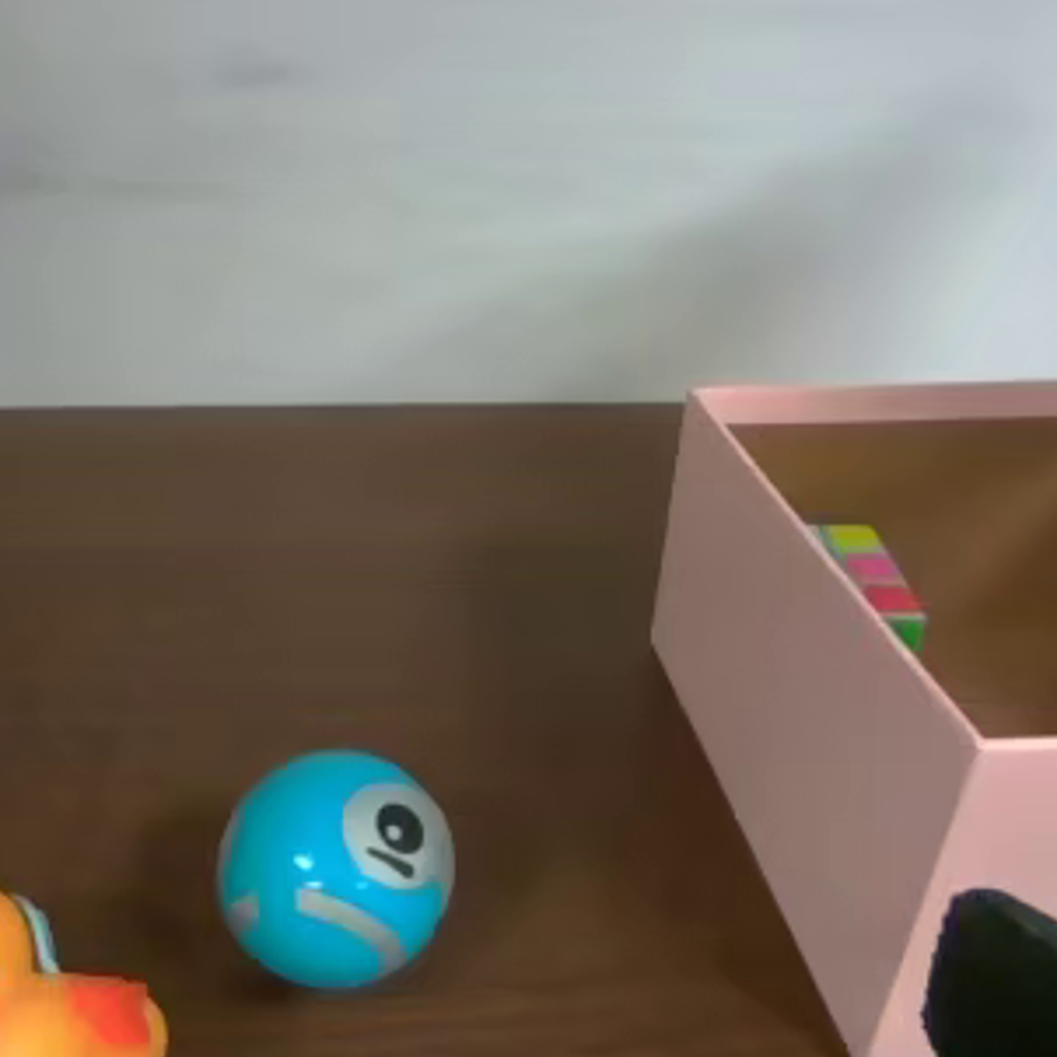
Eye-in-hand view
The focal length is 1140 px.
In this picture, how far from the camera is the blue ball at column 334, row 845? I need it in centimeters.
26.0
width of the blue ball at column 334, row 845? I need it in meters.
0.055
